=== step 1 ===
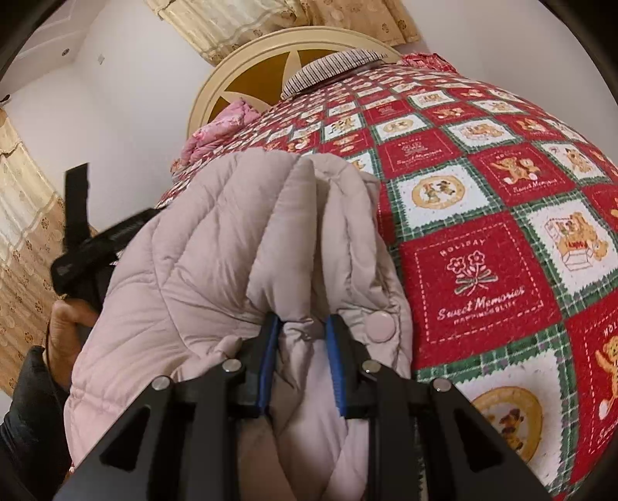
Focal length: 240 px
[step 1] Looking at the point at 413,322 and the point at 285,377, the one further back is the point at 413,322.
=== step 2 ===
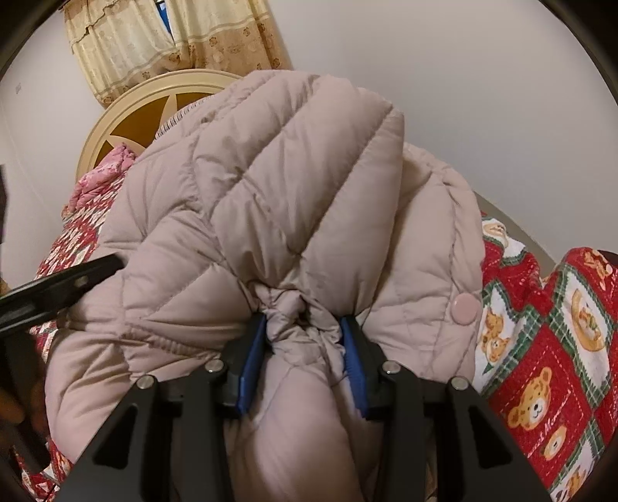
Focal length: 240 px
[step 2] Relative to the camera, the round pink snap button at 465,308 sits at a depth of 8.6cm.
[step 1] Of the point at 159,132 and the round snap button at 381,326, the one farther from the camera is the point at 159,132.
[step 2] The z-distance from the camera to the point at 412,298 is 9.4cm.
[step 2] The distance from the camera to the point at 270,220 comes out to 9.4cm.
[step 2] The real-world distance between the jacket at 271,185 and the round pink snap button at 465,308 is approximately 10.1cm.
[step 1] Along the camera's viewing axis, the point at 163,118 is 153.6cm out.
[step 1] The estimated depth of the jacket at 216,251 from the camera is 11.1cm.
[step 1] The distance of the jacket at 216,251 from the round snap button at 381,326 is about 8.8cm.
